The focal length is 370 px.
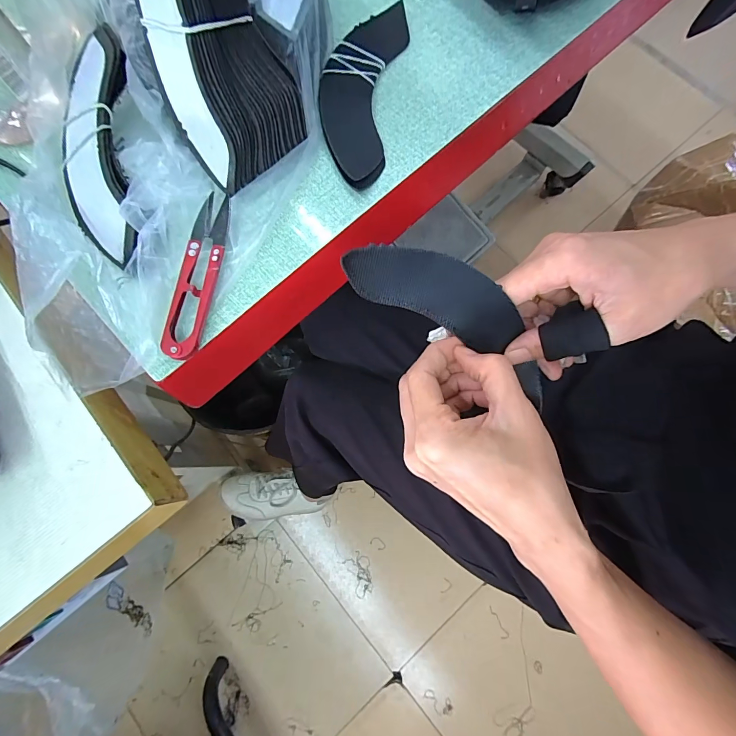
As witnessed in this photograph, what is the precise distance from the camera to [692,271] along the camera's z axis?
200mm

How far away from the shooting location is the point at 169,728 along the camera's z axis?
81.0 cm

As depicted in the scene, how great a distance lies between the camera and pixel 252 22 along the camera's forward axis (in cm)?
24.1

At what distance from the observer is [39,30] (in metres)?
0.25

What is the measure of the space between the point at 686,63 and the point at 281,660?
2341 millimetres

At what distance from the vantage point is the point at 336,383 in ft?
1.50

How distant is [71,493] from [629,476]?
42.4 cm

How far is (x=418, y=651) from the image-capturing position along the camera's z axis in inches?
33.80

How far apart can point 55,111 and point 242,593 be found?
95.9 centimetres

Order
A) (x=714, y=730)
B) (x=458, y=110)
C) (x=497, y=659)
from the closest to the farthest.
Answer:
(x=714, y=730)
(x=458, y=110)
(x=497, y=659)

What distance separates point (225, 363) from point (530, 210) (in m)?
1.20

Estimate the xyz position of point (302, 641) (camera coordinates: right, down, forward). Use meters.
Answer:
(-0.155, 0.647, 0.853)

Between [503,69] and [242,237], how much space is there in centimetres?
25.6

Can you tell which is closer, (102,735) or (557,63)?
(557,63)

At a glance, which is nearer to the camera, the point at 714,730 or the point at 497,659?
the point at 714,730

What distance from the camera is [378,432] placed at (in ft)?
1.45

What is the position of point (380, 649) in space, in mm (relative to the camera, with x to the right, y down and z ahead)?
(29, 663, 851)

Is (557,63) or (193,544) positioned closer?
(557,63)

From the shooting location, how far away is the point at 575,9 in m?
0.33

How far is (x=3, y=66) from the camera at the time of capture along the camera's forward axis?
236 mm

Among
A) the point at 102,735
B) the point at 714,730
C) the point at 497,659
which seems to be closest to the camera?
the point at 714,730

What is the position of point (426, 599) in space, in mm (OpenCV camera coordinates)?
(143, 563, 882)

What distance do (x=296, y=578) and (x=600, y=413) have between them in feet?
2.66
